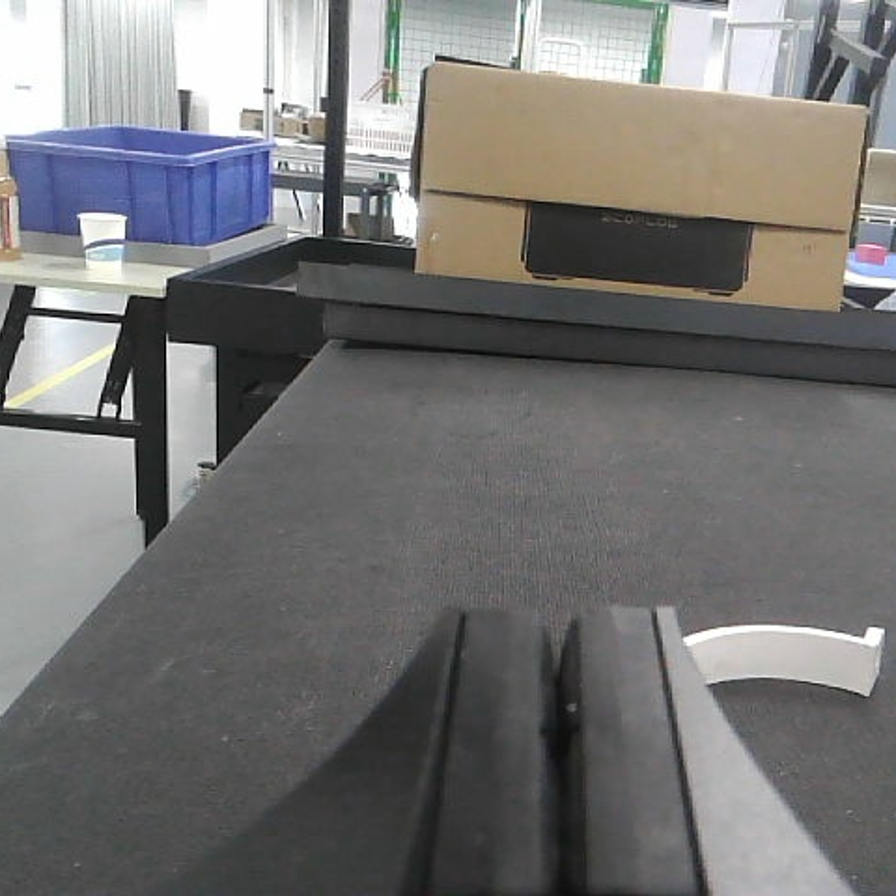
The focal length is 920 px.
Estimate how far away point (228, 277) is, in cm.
140.5
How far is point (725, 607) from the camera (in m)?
0.49
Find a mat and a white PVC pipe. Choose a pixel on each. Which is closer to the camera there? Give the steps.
Mat: at (714, 486), depth ~ 66.0 cm
White PVC pipe: at (788, 654), depth ~ 43.2 cm
Depths: 43.2 < 66.0
Closer to the camera: white PVC pipe
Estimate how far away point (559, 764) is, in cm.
8.4
